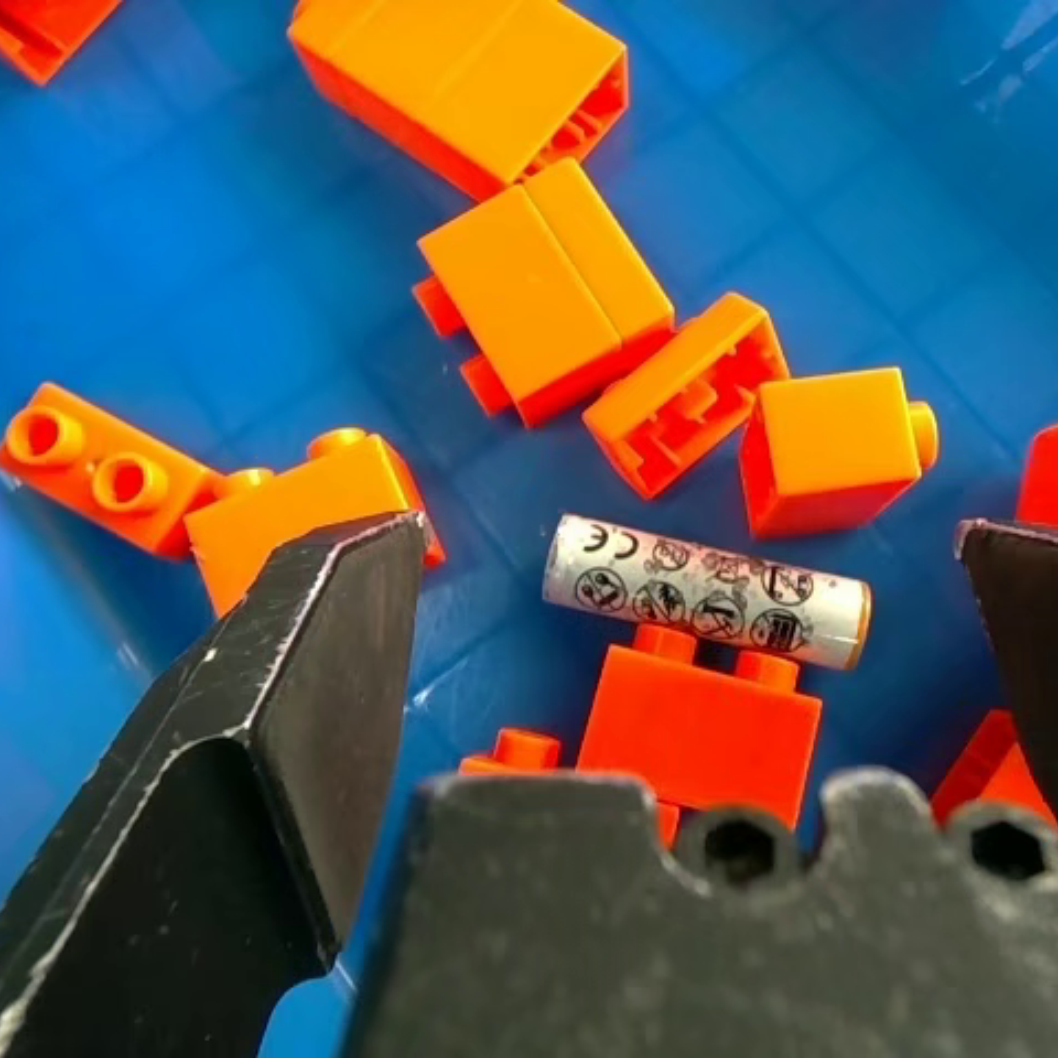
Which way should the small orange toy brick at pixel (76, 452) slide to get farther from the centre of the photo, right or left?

left

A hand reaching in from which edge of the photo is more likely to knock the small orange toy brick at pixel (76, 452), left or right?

left

